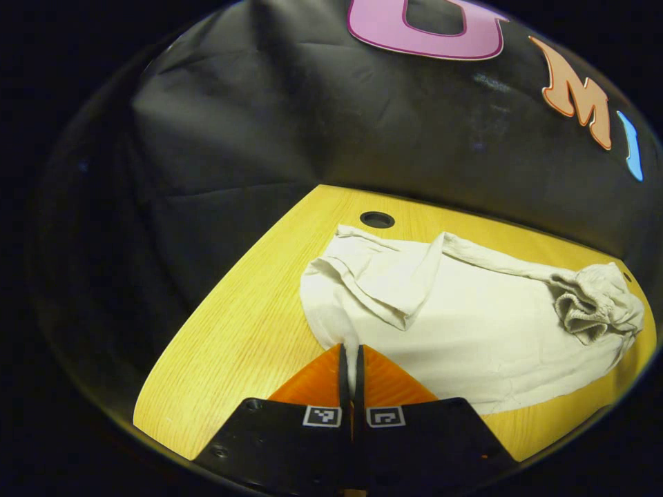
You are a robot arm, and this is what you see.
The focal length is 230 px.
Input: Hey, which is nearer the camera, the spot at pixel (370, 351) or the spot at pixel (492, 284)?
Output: the spot at pixel (370, 351)
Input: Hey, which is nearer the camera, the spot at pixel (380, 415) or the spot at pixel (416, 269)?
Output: the spot at pixel (380, 415)
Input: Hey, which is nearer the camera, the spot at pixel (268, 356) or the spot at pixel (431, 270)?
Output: the spot at pixel (268, 356)
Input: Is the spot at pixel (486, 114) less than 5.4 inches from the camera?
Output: nope
